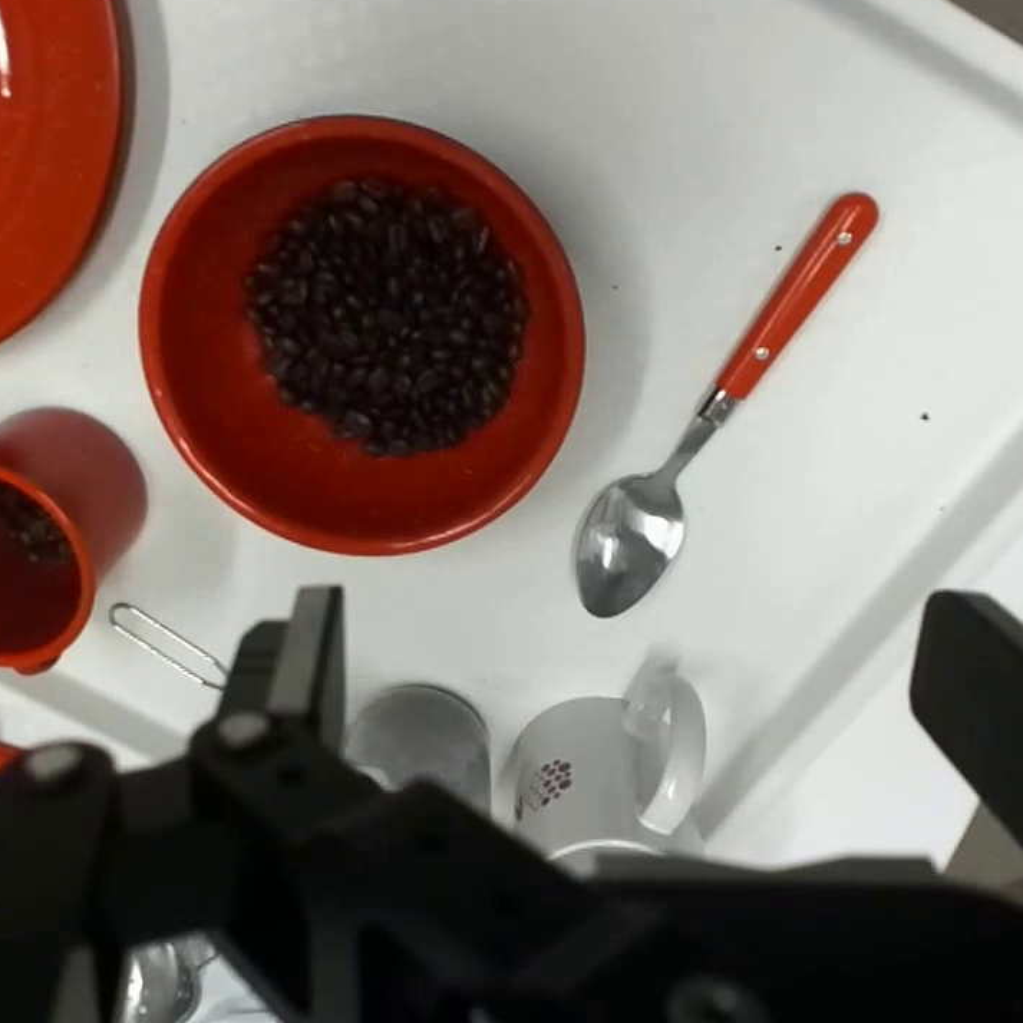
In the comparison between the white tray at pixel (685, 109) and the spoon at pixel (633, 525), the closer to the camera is the white tray.
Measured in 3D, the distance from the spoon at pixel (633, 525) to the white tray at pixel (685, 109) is 170mm.
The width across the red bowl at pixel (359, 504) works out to 164mm.
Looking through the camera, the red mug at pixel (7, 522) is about 483mm away.
